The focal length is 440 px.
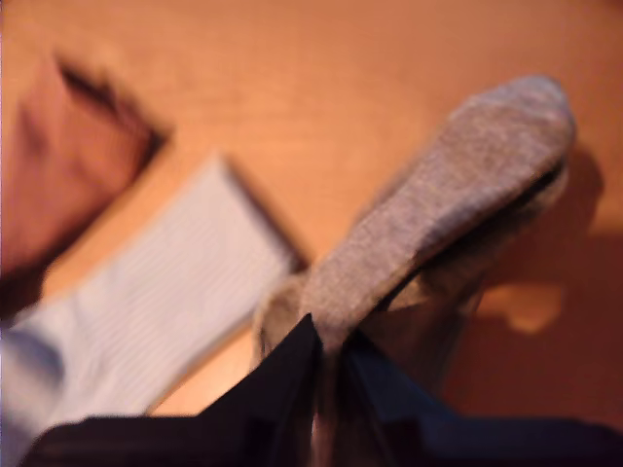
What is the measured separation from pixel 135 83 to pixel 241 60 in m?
0.061

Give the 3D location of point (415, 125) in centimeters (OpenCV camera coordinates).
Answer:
(4.5, -5.2, 20.5)

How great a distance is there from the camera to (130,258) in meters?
0.213

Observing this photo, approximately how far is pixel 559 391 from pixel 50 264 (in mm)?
239

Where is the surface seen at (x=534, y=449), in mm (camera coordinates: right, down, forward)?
(26, 25, 52)

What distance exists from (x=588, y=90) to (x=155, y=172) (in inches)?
8.11

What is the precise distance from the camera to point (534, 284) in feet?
0.588

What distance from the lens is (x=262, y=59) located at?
0.756 feet

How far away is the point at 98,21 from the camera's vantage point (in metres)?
0.259

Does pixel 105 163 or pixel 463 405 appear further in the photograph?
pixel 105 163

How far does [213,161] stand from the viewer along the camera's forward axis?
0.221m

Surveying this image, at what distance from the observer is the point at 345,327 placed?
9.5 cm

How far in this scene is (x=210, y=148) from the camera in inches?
8.81

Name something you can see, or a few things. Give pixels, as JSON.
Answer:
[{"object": "soft grey sock", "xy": [458, 186]}]

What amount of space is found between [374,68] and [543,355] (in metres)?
0.148

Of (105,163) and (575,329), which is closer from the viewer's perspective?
(575,329)

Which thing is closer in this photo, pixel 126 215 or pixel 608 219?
pixel 608 219

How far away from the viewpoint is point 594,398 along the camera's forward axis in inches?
6.52
